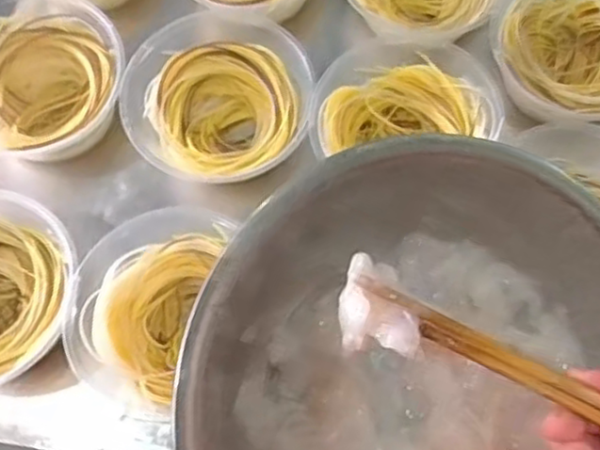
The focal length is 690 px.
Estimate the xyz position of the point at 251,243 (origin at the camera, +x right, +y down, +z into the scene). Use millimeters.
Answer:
(-23, 9, 338)

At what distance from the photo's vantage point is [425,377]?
17.19 inches

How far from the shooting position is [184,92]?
651 mm

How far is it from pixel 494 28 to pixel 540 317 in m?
0.303

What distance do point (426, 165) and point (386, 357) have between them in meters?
0.137

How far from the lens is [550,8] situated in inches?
25.71

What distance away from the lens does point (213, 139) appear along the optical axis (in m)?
0.654

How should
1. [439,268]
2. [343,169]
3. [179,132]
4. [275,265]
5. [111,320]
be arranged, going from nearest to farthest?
[343,169]
[275,265]
[439,268]
[111,320]
[179,132]

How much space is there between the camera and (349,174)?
14.05 inches

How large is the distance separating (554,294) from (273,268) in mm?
184

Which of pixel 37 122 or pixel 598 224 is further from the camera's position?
pixel 37 122

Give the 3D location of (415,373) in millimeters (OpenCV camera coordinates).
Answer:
(74, 95, 438)

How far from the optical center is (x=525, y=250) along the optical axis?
1.406 feet

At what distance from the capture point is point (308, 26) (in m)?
0.741

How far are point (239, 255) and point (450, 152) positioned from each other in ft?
0.413

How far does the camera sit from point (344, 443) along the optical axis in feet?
1.365

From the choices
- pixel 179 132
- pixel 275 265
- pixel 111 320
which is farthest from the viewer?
pixel 179 132

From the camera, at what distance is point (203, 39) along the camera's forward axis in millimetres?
656

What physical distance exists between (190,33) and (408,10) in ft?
0.716

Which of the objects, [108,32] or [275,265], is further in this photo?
[108,32]

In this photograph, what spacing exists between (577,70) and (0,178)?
56.9 cm

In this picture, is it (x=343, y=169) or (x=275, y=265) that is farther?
(x=275, y=265)

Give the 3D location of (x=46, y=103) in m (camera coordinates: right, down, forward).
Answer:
(-0.237, -0.115, 0.669)
